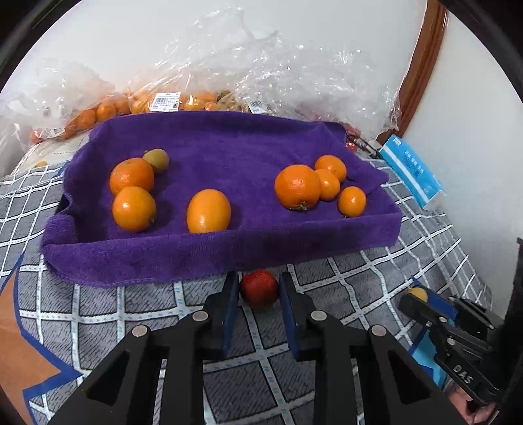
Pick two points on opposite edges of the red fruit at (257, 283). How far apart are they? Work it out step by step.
Physical size ~ 2.4 cm
Endpoints: (252, 271), (267, 307)
Apparent size = sqrt((267 - 252)**2 + (307 - 271)**2) = 39 px
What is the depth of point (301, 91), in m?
0.28
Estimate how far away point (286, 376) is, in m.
0.10
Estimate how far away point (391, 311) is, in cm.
14.3
